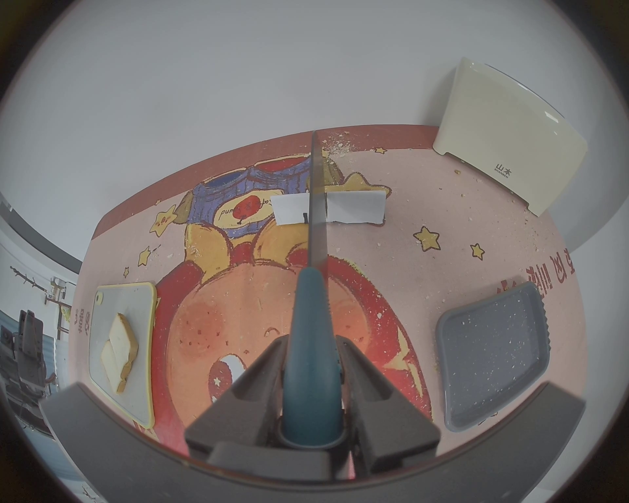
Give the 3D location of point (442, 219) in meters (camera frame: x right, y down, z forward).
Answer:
(0.148, -0.037, 0.167)

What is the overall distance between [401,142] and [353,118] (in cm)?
9.9

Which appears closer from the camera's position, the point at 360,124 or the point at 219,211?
the point at 219,211

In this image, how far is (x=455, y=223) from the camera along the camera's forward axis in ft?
0.53

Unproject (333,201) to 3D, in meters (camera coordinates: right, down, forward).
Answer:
(0.020, -0.050, 0.166)

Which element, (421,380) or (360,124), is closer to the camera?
(421,380)

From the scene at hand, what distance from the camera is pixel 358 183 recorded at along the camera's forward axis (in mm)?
205

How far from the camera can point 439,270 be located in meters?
0.14

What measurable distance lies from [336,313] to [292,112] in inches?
12.62

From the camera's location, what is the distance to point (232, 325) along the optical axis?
0.15m

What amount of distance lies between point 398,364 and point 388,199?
6.78 inches

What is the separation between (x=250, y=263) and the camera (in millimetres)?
173

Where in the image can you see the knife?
(317, 210)

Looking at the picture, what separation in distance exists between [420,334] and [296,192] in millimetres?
207

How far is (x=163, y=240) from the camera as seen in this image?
0.21m

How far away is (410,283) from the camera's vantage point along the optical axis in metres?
0.14

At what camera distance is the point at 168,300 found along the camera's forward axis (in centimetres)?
16.7

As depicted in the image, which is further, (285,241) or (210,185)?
(210,185)
